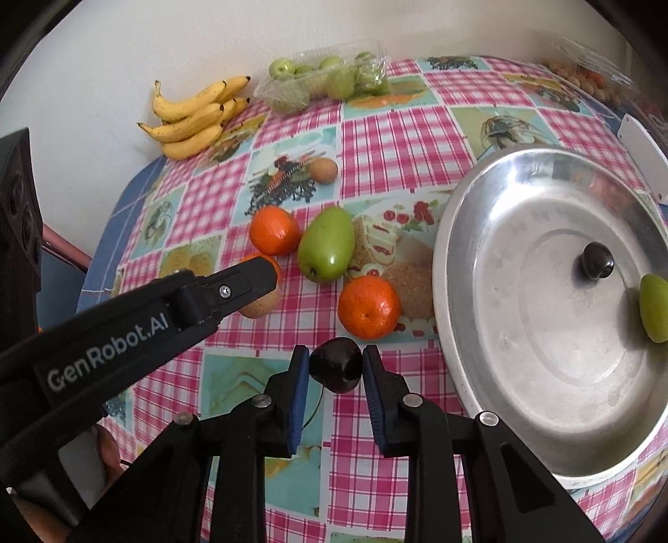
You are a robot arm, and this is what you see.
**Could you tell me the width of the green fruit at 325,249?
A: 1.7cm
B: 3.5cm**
B

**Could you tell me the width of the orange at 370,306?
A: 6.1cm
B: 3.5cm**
B

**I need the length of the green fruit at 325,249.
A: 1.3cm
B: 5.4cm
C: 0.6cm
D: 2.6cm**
B

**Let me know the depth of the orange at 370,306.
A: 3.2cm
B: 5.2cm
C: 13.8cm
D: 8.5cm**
C

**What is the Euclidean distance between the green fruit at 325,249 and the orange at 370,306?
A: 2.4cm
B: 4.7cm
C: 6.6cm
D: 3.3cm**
B

